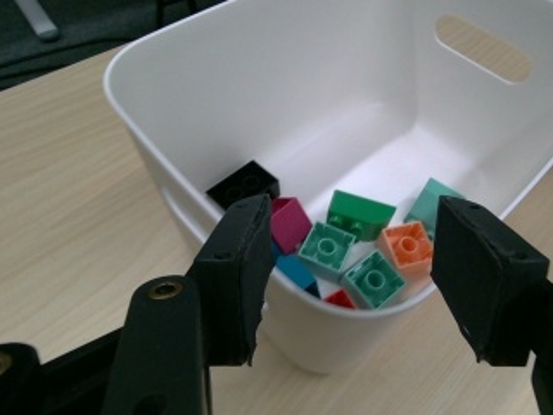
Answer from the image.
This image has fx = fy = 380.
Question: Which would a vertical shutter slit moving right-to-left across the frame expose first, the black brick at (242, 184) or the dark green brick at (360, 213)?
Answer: the dark green brick

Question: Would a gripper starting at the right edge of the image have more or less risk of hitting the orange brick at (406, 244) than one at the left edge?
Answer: more

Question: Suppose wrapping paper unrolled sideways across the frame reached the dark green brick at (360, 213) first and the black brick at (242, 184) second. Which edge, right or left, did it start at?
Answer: right

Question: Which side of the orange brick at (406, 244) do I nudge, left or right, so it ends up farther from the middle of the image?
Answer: left

